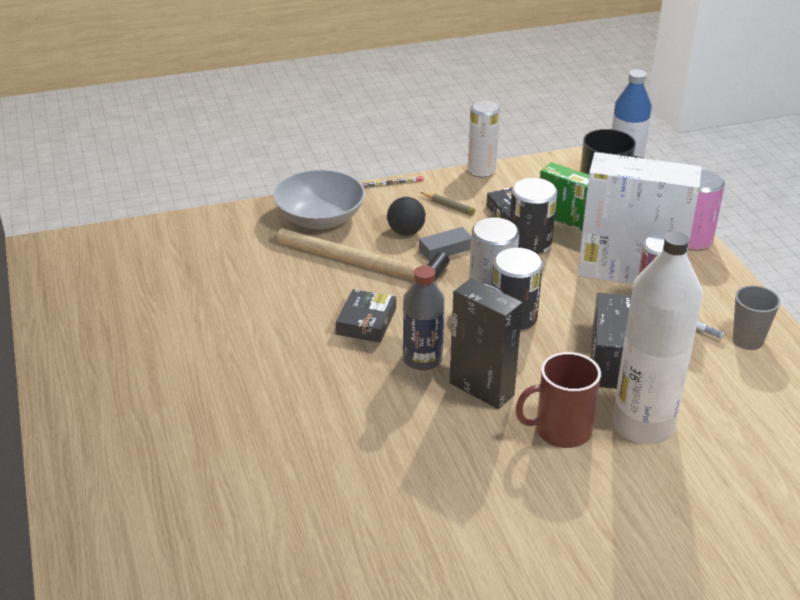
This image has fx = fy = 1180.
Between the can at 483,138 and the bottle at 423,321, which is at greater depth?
Between the bottle at 423,321 and the can at 483,138, the one that lies farther from the camera is the can.
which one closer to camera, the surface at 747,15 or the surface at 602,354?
Out of the surface at 747,15 and the surface at 602,354, closest to the camera is the surface at 602,354.
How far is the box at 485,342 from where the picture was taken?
The depth of the box at 485,342 is 1.62 m.
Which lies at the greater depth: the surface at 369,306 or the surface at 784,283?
Of the surface at 369,306 and the surface at 784,283, the one sitting further away is the surface at 784,283.
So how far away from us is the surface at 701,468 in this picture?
The estimated depth of the surface at 701,468 from the camera is 1.58 m.
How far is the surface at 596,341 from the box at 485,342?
The surface at 596,341 and the box at 485,342 are 0.17 m apart.
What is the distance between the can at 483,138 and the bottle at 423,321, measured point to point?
Taking depth into account, the can at 483,138 and the bottle at 423,321 are 0.55 m apart.
